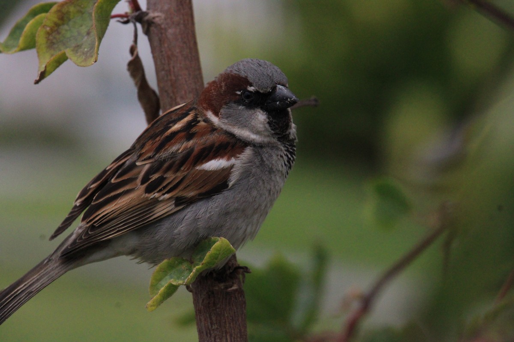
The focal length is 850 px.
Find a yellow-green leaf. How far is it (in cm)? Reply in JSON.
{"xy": [186, 269], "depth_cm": 30.7}
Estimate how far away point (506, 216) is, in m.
0.21
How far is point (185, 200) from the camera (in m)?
0.38
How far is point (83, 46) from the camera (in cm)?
30.6
